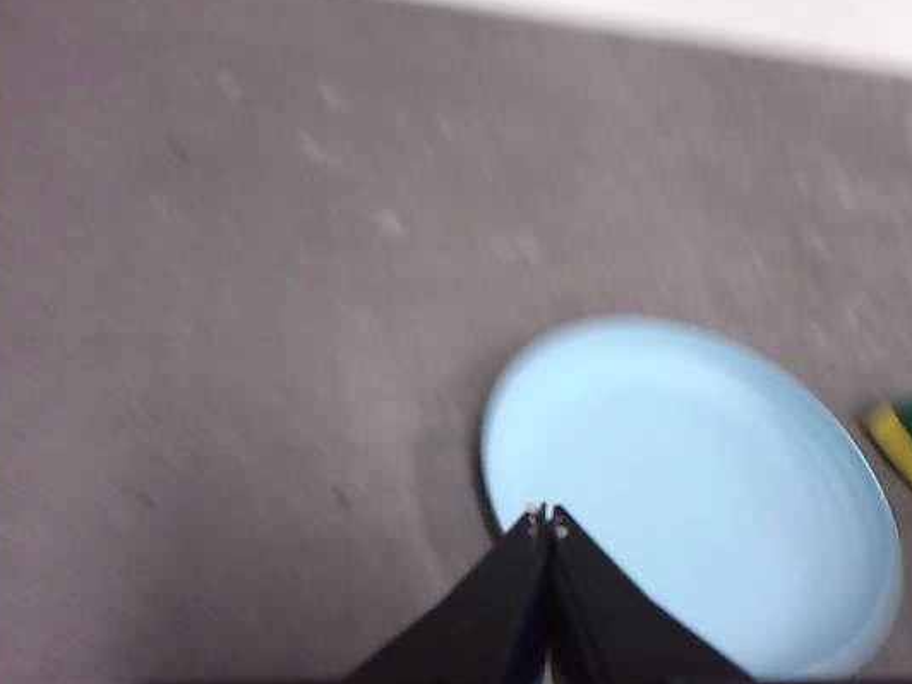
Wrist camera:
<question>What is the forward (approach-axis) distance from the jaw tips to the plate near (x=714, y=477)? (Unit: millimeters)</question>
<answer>The plate near (x=714, y=477) is 235 mm ahead.</answer>
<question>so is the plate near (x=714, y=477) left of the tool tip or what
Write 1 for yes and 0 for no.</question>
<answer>0</answer>
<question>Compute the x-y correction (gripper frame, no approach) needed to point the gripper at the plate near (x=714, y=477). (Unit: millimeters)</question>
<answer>Move the gripper 85 mm to the right and 114 mm down.</answer>
